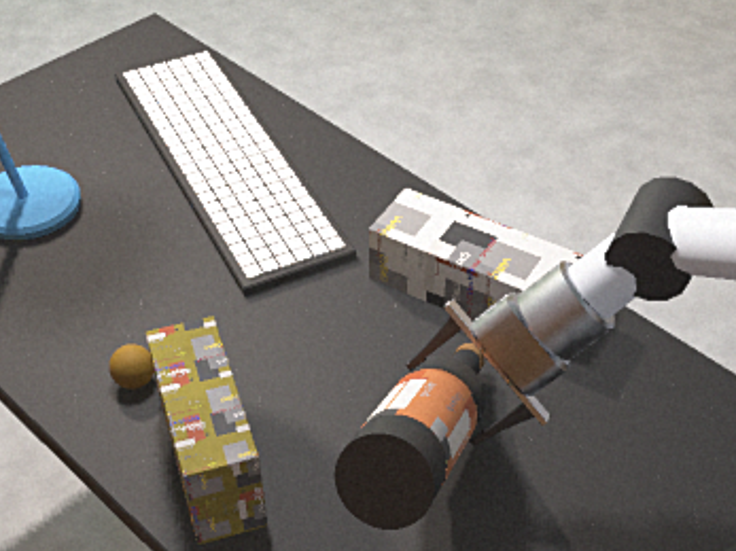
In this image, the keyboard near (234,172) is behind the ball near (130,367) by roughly 23.9 centimeters.
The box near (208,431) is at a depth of 93.9 centimeters.
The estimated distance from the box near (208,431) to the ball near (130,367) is 16.9 centimeters.
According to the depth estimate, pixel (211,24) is 274.8 centimeters from the camera.
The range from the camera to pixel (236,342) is 114.6 centimeters.
